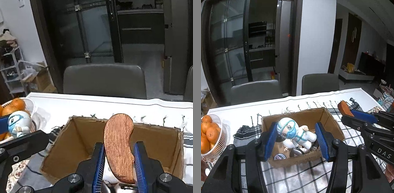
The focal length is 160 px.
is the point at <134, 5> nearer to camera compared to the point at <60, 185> no
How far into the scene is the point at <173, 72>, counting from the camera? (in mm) The estimated depth of the point at <173, 72> from the camera is 1539 millimeters.
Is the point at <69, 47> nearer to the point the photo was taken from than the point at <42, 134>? no
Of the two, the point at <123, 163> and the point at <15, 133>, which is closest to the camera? Of the point at <123, 163> and the point at <15, 133>, the lower depth value goes to the point at <123, 163>.
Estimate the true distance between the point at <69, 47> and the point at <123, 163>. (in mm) The point at <123, 163> lies at a distance from the point at <69, 47> of about 1705 millimeters.
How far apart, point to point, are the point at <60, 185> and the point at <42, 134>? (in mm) A string stretched from the point at <60, 185> to the point at <42, 134> would measure 76 millimeters.
